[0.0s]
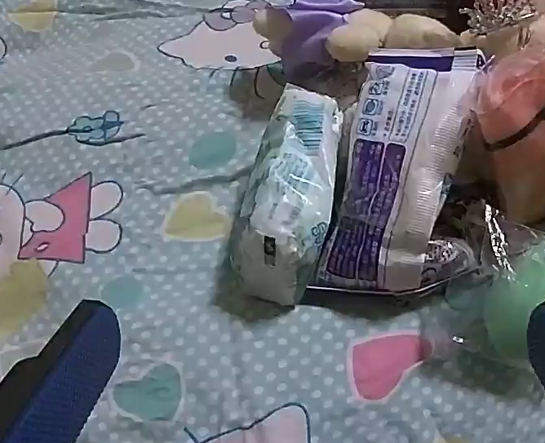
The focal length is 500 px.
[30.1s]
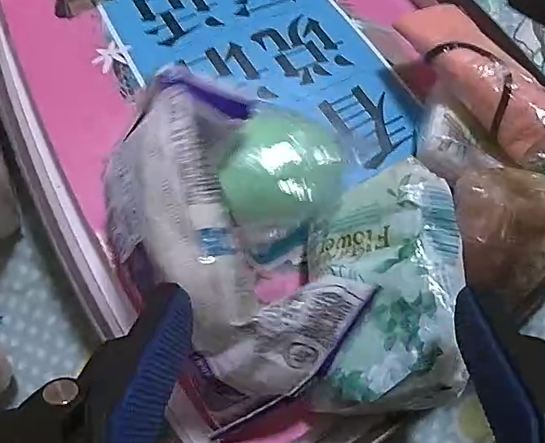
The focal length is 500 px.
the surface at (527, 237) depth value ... 6 in
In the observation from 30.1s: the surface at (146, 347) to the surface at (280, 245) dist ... 3 in
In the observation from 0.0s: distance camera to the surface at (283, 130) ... 8 in
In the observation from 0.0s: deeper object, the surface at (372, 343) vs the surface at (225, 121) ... the surface at (225, 121)
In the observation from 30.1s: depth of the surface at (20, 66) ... 8 in
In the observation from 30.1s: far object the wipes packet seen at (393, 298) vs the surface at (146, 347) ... the wipes packet seen at (393, 298)
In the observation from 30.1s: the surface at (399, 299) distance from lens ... 5 in
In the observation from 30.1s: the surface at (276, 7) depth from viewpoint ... 10 in
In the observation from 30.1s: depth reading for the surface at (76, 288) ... 6 in
